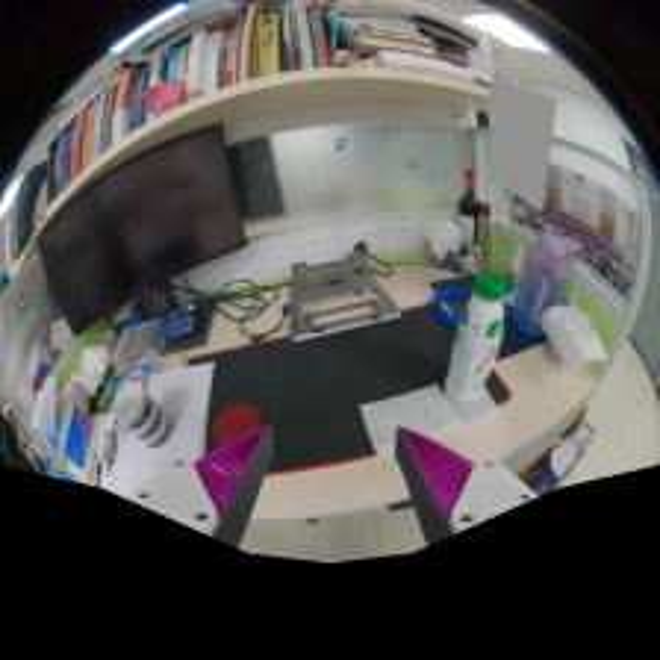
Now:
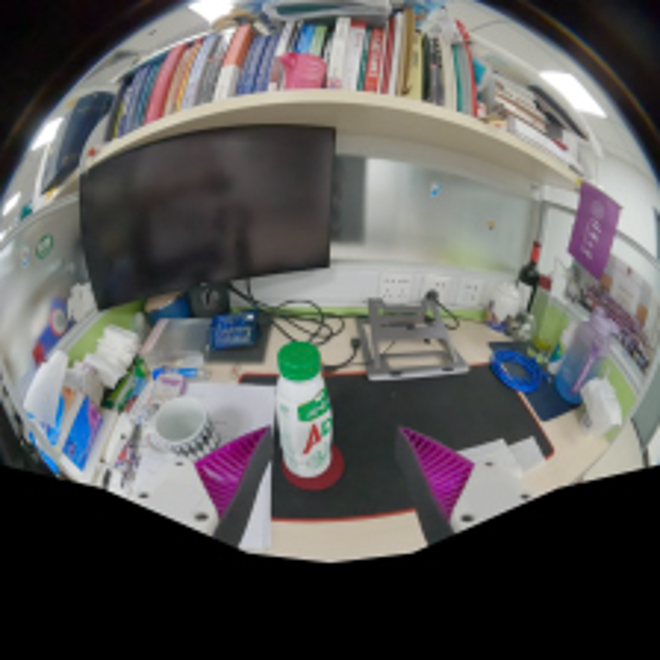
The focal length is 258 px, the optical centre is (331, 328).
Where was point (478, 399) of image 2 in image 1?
[410, 343]
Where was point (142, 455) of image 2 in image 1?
[119, 442]
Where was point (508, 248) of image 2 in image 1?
[440, 184]
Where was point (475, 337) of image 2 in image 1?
[416, 279]
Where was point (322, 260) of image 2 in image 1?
[241, 241]
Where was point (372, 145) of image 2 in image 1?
[263, 124]
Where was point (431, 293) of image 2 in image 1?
[360, 245]
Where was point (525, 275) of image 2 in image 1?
[464, 206]
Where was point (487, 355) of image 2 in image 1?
[427, 295]
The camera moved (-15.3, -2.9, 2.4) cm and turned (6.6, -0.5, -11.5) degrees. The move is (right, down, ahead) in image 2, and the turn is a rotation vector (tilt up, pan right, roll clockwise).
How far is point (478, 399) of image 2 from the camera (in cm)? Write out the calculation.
Same point in image 1: (410, 343)
Lens distortion: too large to triangulate
Estimated depth ≈ 43.3 cm
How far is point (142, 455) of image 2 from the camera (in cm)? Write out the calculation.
Same point in image 1: (119, 442)
Lens distortion: too large to triangulate
Estimated depth ≈ 29.6 cm
